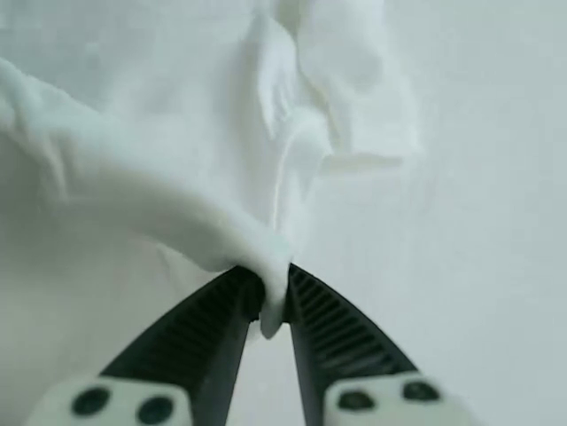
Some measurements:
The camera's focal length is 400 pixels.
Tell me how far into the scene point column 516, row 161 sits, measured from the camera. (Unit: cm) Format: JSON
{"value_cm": 25.3}
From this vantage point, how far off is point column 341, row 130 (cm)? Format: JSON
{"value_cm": 22.2}
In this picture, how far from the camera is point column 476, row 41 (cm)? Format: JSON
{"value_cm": 25.5}
